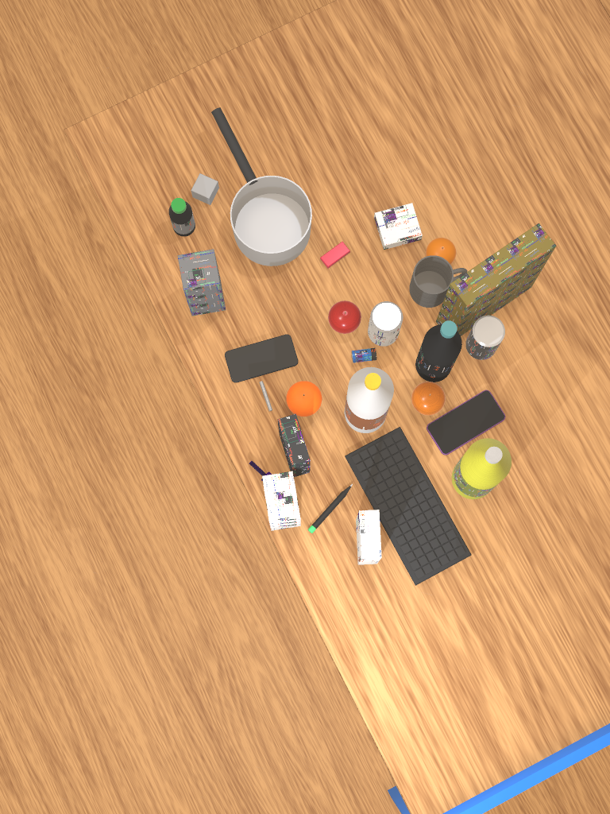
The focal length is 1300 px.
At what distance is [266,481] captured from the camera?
2541 millimetres

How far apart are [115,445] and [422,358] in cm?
119.3

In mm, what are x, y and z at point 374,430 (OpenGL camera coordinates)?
(144, -49, -2700)

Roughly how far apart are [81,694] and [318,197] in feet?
4.83

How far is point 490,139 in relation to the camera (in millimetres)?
2835

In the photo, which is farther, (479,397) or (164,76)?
(164,76)

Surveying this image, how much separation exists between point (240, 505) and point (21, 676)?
72.6 cm

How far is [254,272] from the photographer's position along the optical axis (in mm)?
2777

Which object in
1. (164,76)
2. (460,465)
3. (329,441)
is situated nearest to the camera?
(460,465)

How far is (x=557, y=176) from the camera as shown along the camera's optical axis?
2819 millimetres

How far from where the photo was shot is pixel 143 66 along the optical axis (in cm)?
373.8

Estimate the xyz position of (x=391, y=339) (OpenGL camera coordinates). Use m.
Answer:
(0.178, 0.140, -2.689)

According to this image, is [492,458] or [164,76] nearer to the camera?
[492,458]

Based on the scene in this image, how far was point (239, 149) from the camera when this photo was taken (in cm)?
271.8

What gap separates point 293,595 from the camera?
3.45 meters

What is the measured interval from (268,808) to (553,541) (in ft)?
3.87

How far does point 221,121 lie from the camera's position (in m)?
2.71
